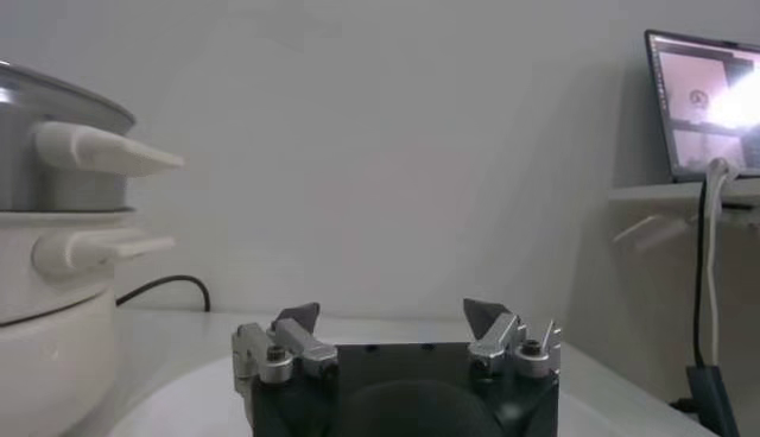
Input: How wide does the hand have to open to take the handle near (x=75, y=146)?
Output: around 0.023 m
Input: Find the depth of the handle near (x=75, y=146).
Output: around 0.210 m
